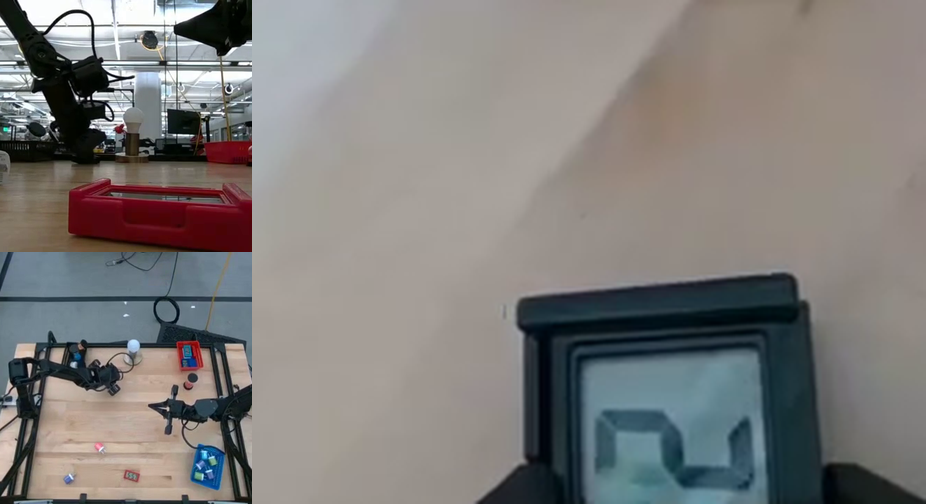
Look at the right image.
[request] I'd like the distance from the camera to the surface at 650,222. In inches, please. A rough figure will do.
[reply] 4 inches.
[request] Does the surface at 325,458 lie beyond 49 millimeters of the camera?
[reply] Yes.
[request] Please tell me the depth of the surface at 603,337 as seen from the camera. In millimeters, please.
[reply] 97 millimeters.
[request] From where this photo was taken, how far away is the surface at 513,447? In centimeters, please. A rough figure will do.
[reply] 11 centimeters.
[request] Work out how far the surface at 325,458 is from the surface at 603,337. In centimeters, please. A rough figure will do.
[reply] 5 centimeters.
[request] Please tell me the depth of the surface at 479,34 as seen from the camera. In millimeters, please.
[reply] 128 millimeters.
